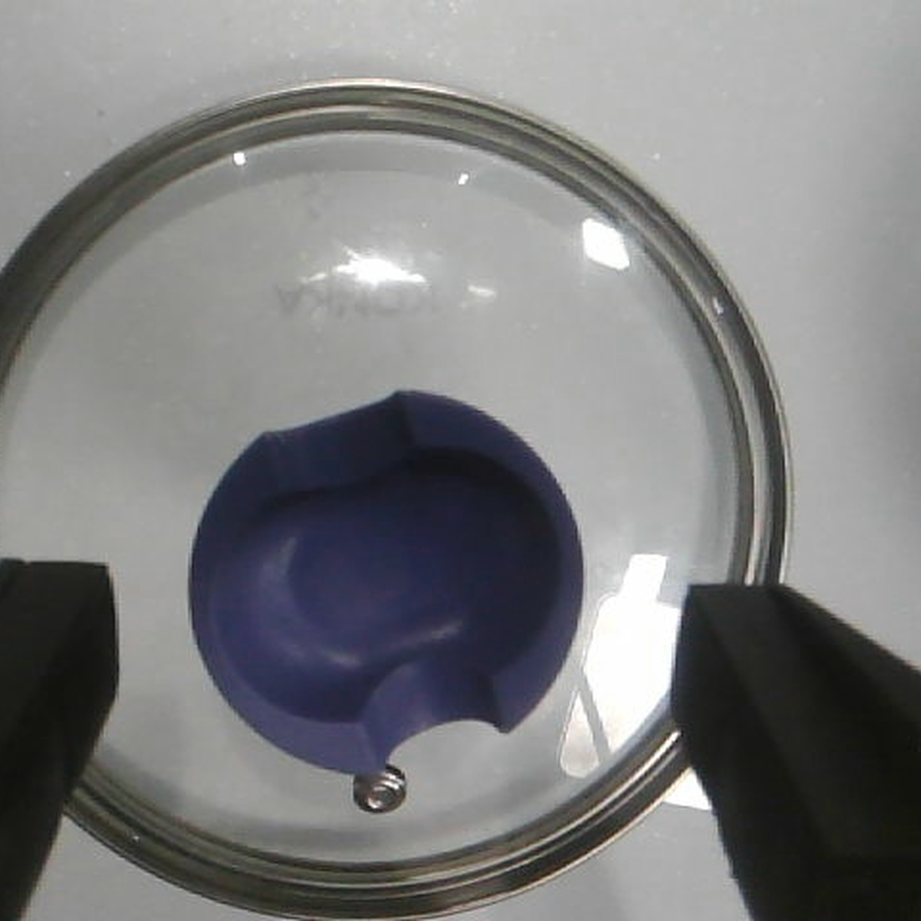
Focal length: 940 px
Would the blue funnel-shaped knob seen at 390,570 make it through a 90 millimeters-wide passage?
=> yes
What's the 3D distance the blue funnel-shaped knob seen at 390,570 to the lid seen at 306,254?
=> ~78 millimeters
